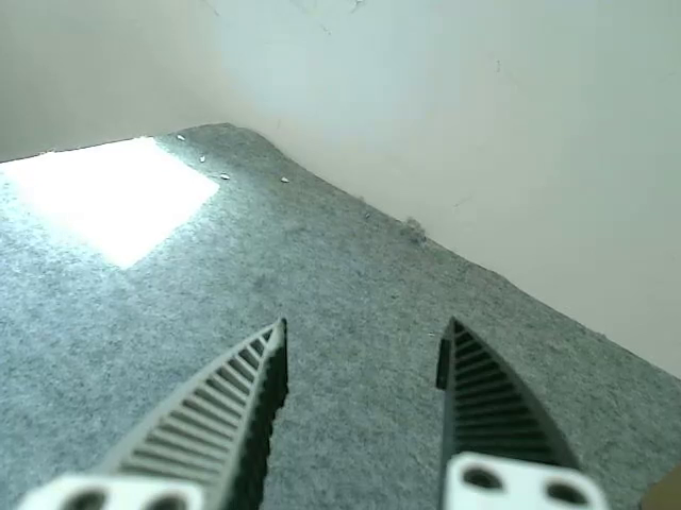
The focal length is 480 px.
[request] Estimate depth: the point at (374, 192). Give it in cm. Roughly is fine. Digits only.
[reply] 57
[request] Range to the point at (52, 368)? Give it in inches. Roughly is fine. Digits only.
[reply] 10
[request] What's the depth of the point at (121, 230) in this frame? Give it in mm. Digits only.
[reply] 368
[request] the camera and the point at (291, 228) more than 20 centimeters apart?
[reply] yep
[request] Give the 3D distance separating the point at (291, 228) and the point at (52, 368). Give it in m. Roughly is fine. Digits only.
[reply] 0.24
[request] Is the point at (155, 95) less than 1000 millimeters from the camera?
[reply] yep
